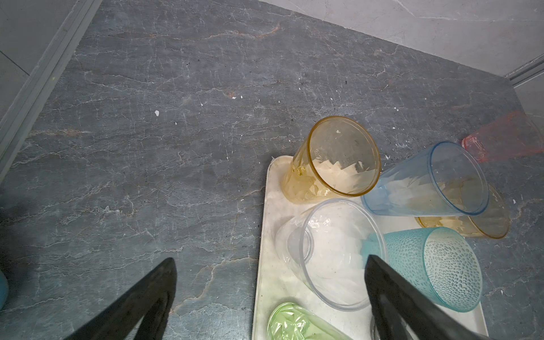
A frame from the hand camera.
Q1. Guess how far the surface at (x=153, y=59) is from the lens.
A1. The distance between the lens and the surface at (x=153, y=59) is 343 millimetres.

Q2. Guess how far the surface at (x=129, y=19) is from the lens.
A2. The distance between the lens and the surface at (x=129, y=19) is 358 millimetres.

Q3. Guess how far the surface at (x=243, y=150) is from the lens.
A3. The distance between the lens and the surface at (x=243, y=150) is 326 millimetres.

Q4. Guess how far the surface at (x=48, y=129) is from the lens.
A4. The distance between the lens and the surface at (x=48, y=129) is 271 millimetres.

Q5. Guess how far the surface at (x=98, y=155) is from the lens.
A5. The distance between the lens and the surface at (x=98, y=155) is 274 millimetres.

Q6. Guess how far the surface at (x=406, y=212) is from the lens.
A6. The distance between the lens and the surface at (x=406, y=212) is 270 millimetres.

